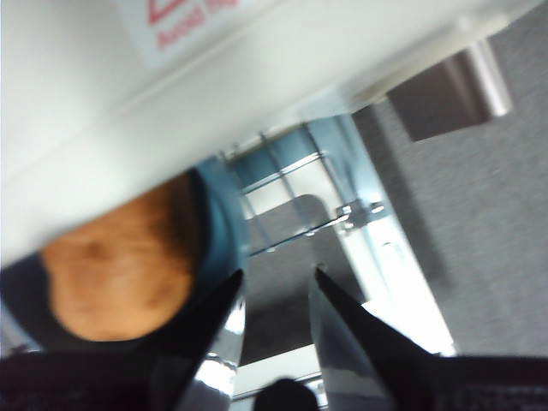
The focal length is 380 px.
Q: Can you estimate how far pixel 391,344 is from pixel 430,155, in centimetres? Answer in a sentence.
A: A straight line from pixel 430,155 to pixel 391,344 would be 18 centimetres long.
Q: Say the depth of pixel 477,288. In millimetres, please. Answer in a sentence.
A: The estimated depth of pixel 477,288 from the camera is 255 millimetres.
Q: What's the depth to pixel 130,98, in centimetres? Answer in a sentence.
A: The camera sees pixel 130,98 at a depth of 6 centimetres.
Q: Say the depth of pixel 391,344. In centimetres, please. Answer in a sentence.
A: Measured from the camera, pixel 391,344 is 8 centimetres away.
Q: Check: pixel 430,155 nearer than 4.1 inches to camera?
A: Nope
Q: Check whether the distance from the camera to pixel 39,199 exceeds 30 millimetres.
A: Yep
